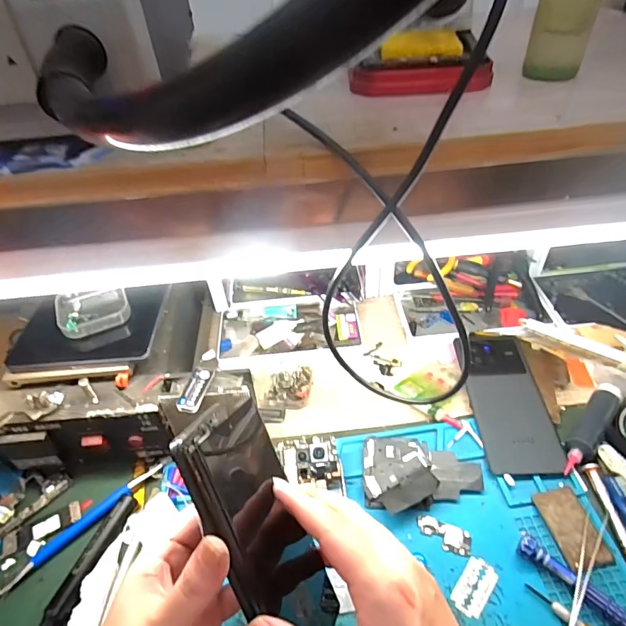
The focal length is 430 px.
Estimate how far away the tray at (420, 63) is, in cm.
30.2
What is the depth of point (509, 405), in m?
0.45
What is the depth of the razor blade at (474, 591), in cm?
34.0
